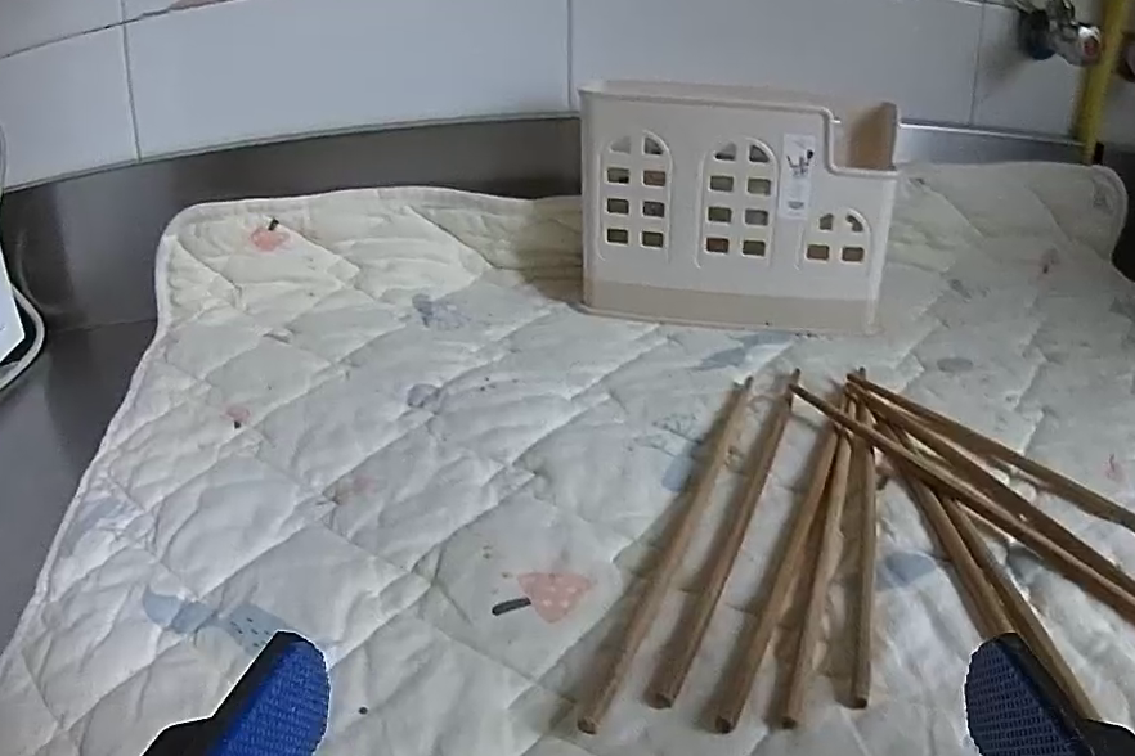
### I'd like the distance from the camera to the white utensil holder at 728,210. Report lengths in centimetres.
~45.8 centimetres

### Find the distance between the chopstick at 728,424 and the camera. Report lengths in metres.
~0.385 metres

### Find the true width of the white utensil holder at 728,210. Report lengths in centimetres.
~18.8 centimetres

